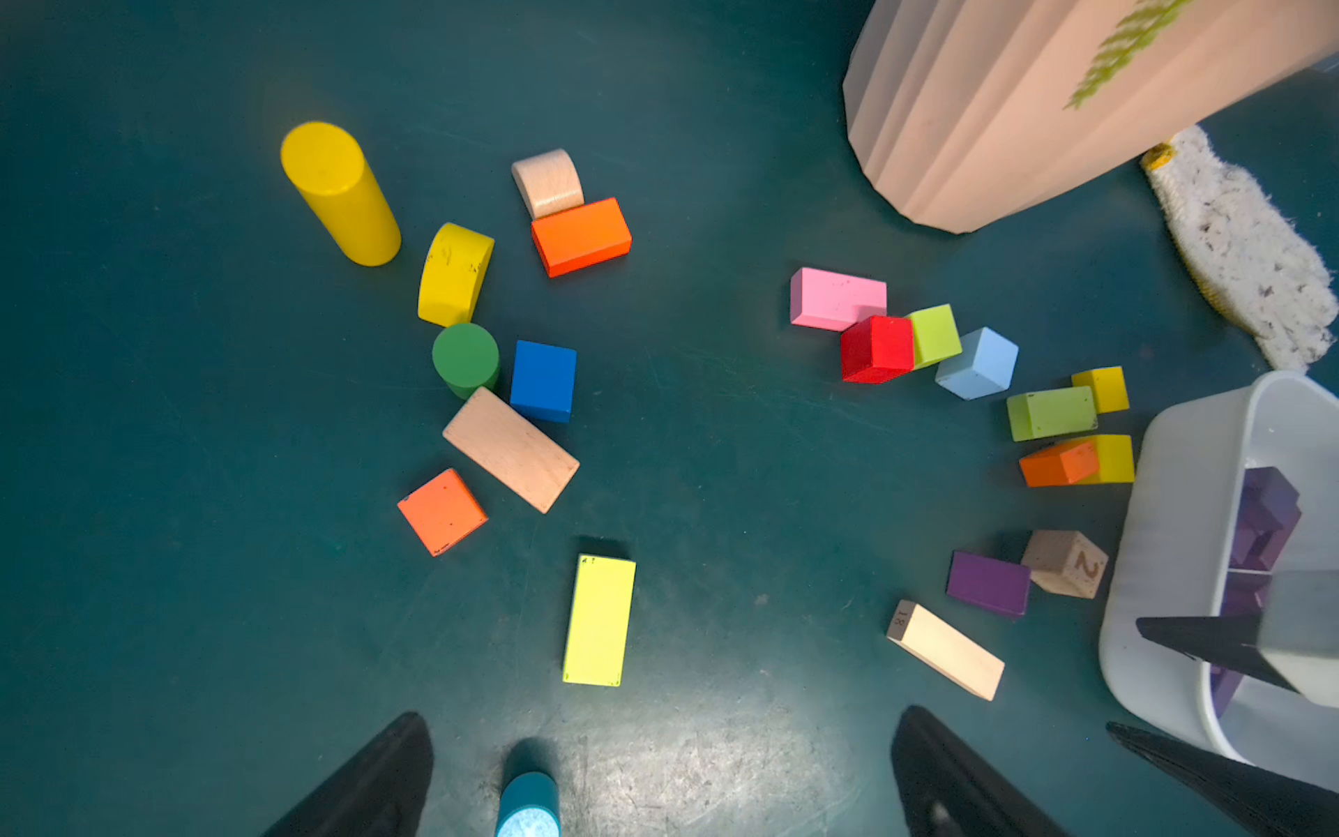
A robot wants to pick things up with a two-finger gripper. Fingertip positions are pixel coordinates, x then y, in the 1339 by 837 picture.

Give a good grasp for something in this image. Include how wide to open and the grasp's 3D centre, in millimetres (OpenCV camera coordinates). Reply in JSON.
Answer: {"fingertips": [[299, 232], [404, 179]], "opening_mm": 52, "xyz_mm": [-144, -110, 220]}

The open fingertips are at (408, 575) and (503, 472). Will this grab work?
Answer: No

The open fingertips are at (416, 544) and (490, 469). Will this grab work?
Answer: No

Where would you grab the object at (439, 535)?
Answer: [[402, 456], [496, 562]]

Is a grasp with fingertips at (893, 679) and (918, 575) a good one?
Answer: Yes

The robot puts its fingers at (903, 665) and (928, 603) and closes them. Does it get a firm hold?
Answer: Yes

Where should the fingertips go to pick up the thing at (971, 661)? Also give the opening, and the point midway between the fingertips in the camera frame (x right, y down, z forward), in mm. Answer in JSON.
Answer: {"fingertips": [[924, 686], [953, 613]], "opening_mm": 47, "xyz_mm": [177, 114, 296]}

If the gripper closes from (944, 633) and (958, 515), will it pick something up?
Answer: No

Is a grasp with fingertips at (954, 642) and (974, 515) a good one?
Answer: No

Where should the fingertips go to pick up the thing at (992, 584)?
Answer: [[970, 637], [992, 531]]

